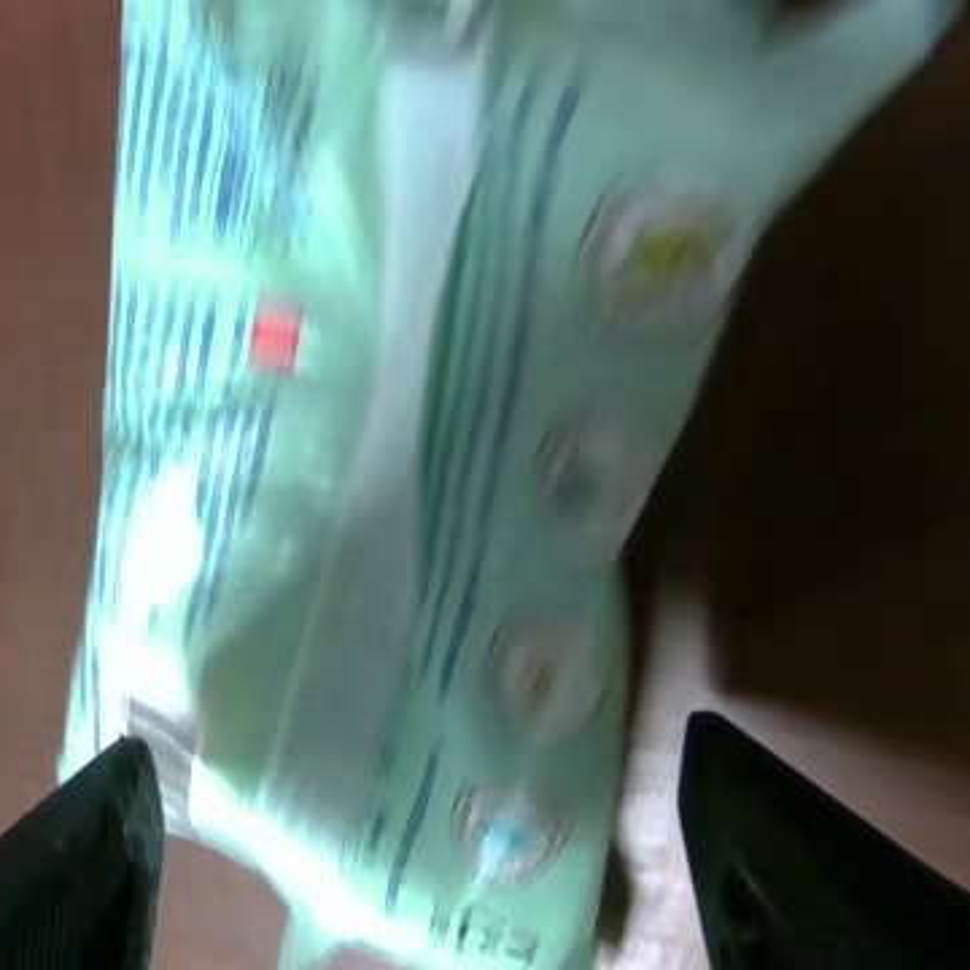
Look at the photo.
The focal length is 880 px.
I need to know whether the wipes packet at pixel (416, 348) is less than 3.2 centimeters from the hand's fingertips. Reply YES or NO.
NO

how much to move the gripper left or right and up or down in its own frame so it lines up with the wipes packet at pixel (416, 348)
0.2 centimeters to the right, then 4.6 centimeters up

